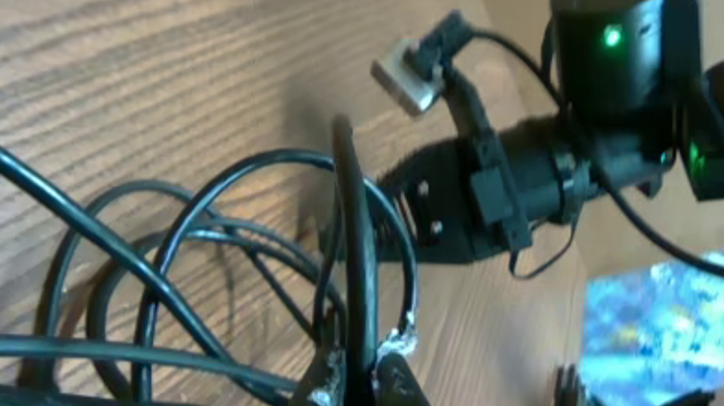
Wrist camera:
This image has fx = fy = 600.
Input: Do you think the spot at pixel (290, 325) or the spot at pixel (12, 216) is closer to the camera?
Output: Going with the spot at pixel (12, 216).
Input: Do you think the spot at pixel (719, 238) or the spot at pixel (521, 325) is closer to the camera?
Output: Going with the spot at pixel (521, 325).
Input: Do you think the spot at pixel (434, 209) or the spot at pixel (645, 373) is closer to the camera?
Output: Going with the spot at pixel (434, 209).
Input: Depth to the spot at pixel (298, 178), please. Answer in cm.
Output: It's 35.5 cm away.
